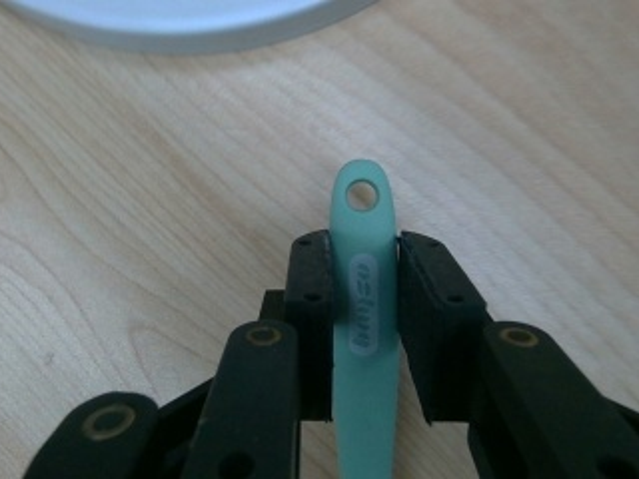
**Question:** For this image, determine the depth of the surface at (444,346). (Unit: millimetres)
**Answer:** About 73 millimetres.

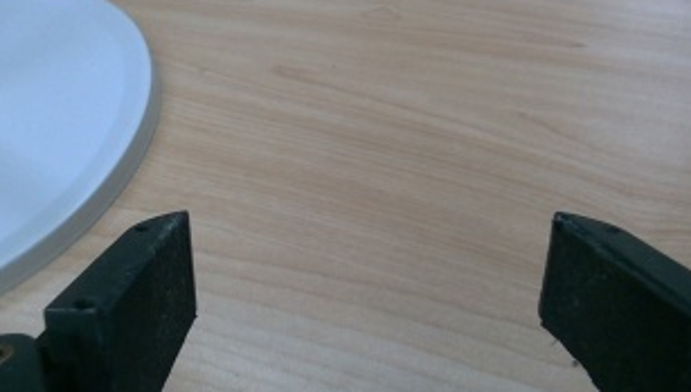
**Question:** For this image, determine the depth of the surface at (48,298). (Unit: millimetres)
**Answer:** About 170 millimetres.

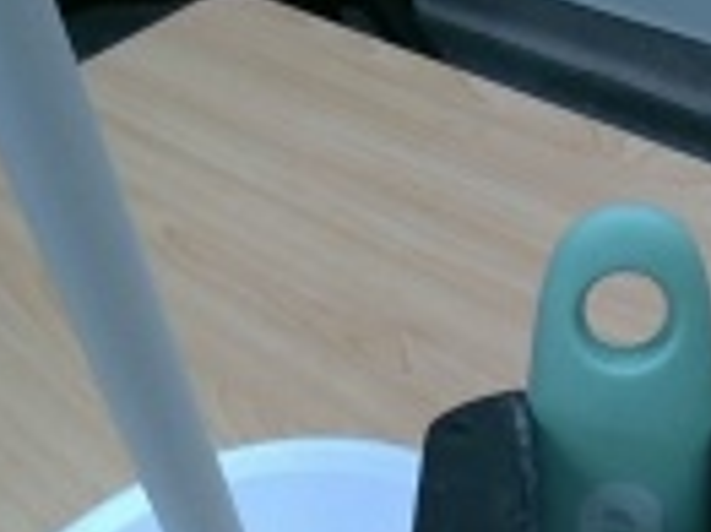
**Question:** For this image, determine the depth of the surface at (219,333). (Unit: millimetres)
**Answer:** About 504 millimetres.

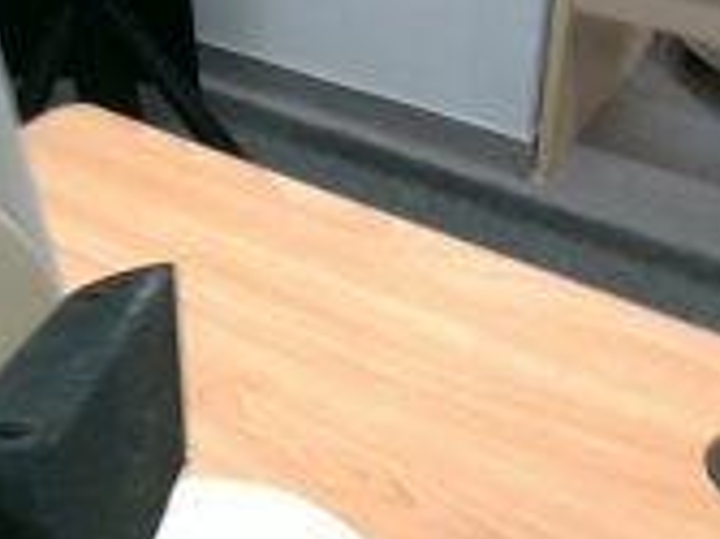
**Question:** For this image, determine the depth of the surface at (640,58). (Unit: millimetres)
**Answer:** About 2076 millimetres.

